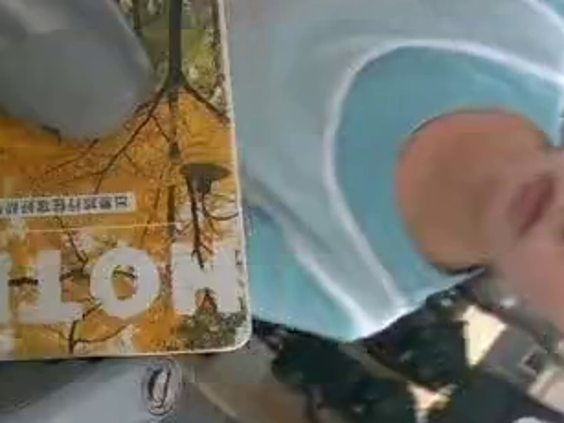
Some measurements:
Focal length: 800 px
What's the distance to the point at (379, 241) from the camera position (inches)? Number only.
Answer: 28.8
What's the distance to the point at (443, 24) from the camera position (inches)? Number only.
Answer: 28.6
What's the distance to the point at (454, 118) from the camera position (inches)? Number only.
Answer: 28.0
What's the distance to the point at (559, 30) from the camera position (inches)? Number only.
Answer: 29.2
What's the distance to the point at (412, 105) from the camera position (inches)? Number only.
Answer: 28.3
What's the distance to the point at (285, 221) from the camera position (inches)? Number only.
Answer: 29.4
